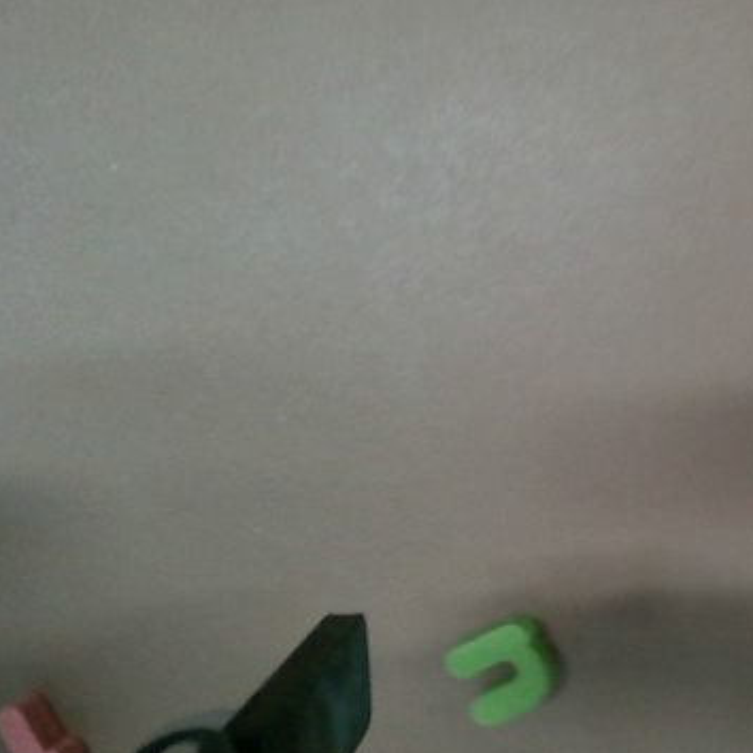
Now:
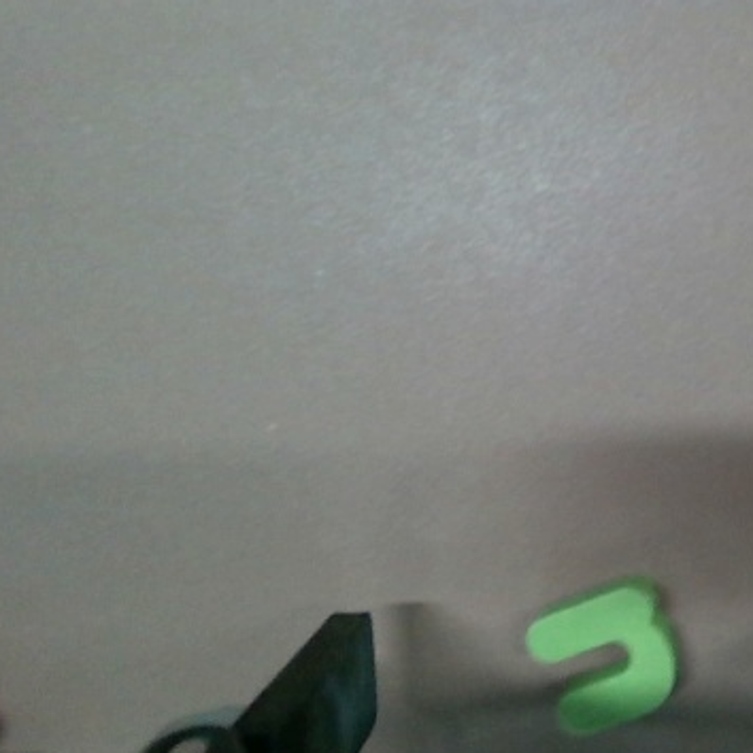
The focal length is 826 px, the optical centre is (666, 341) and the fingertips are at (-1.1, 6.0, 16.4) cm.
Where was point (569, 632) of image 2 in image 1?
[475, 656]
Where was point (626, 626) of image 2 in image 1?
[514, 650]
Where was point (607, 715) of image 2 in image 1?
[506, 710]
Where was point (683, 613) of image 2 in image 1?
[558, 638]
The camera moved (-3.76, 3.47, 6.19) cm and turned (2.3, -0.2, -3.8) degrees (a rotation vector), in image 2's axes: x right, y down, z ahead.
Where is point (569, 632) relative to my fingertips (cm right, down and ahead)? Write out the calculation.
Same point in image 1: (475, 656)
Lens distortion: small
Corrected for the turn = (475, 656) rotated by (-2.3, 0.2, 3.8) degrees = (453, 681)
Parallax in x = 453 - 569 = -116 px
Pixels from centre = 453 - 666 = -213 px
Depth = (focal length · move right - pixels from centre · move ahead) / parallax = (826 · (-3.76) - (-213) · 6.19) / (-116) = (-3105.76 - (-1318.47)) / (-116) = -1787.29 / (-116) = 15.4 cm
Right of the camera = (x - centre x) · depth / focal length = (569 - 666) · 15.4 / 826 = -1.8 cm
Down from the camera = (y - centre y) · depth / focal length = (632 - 341) · 15.4 / 826 = 5.4 cm
Offset = (right, down, depth) - fingertips = (-1.8, 5.4, 15.4) - (-1.1, 6.0, 16.4) = (-0.7, -0.6, -1.0) cm
Would closing now pinch that exact spot? yes
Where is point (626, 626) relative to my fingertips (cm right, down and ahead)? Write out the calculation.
Same point in image 1: (514, 650)
Lens distortion: small
Corrected for the turn = (514, 650) rotated by (-2.3, 0.2, 3.8) degrees = (493, 677)
Parallax in x = 493 - 626 = -133 px
Pixels from centre = 493 - 666 = -173 px
Depth = (focal length · move right - pixels from centre · move ahead) / parallax = (826 · (-3.76) - (-173) · 6.19) / (-133) = (-3105.76 - (-1070.87)) / (-133) = -2034.89 / (-133) = 15.3 cm
Right of the camera = (x - centre x) · depth / focal length = (626 - 666) · 15.3 / 826 = -0.7 cm
Down from the camera = (y - centre y) · depth / focal length = (626 - 341) · 15.3 / 826 = 5.3 cm
Offset = (right, down, depth) - fingertips = (-0.7, 5.3, 15.3) - (-1.1, 6.0, 16.4) = (0.4, -0.7, -1.1) cm
Would closing now pinch that exact spot? yes
